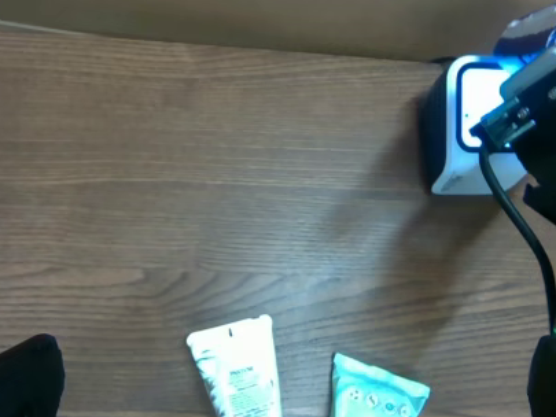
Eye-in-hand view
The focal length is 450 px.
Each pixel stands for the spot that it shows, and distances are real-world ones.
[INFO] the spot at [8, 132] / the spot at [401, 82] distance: 423 mm
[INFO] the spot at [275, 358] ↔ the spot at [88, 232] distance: 212 mm
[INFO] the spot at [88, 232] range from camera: 428 mm
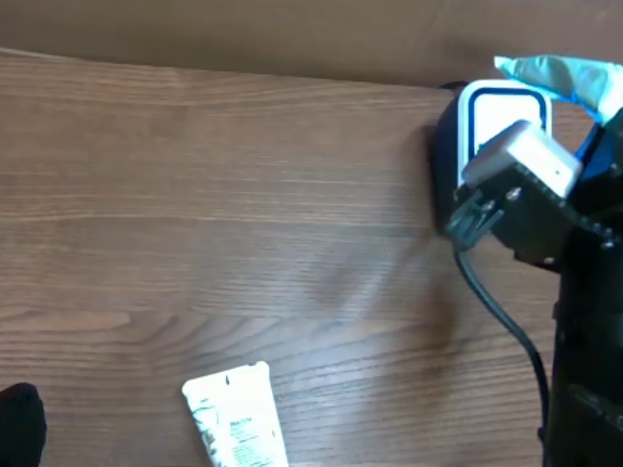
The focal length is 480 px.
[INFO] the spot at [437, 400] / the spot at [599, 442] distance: 378 mm
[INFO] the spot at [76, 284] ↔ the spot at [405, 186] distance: 322 mm
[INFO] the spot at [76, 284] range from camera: 412 mm
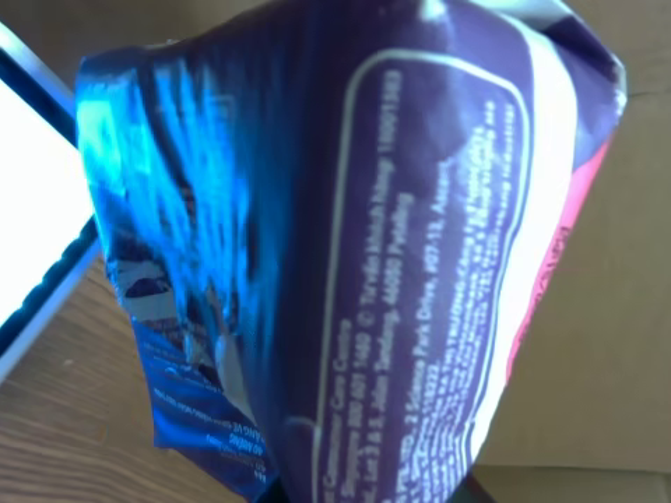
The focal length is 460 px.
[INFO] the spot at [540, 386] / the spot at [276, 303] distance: 449 mm
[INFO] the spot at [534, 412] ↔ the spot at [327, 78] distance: 543 mm
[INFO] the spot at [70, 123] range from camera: 149 mm
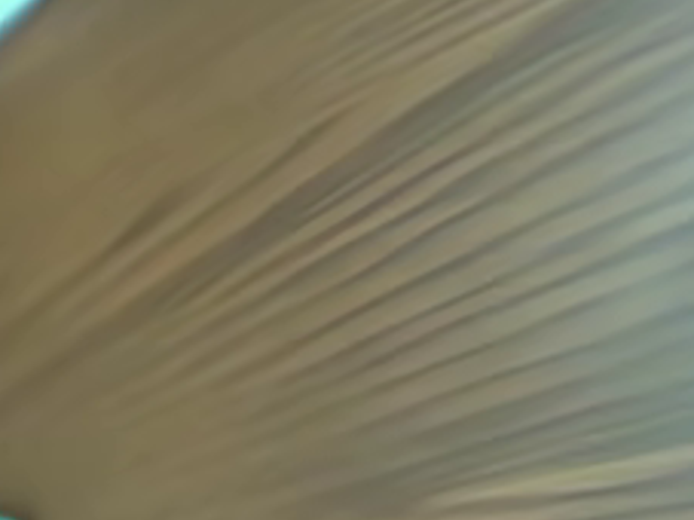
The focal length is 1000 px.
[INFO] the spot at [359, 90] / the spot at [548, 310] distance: 86 mm
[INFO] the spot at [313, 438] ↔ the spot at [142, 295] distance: 84 mm
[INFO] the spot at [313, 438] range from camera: 313 mm
